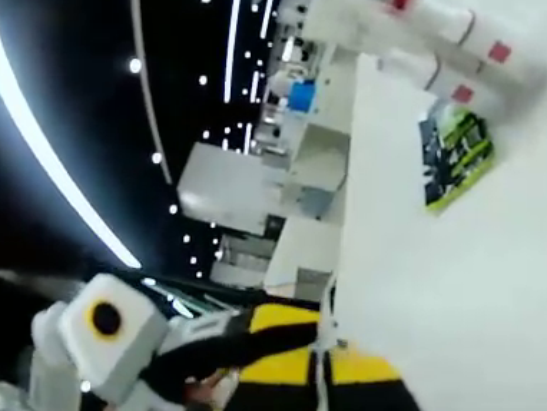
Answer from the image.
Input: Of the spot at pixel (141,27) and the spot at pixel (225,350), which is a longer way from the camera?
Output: The spot at pixel (141,27) is farther.
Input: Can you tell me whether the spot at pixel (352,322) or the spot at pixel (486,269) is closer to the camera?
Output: It looks like the spot at pixel (486,269) is nearer.
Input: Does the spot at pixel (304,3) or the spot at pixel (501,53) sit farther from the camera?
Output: Looks like the spot at pixel (304,3).
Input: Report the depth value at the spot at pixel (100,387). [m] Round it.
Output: 0.14 m.
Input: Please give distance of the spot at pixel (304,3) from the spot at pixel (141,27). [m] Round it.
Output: I get 3.52 m.
